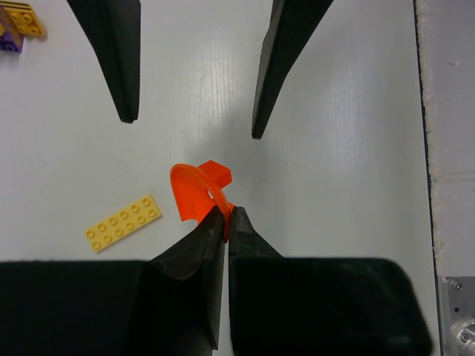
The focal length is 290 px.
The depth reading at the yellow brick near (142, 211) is thirty-seven centimetres.
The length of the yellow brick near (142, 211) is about ten centimetres.
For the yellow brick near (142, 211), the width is three centimetres.
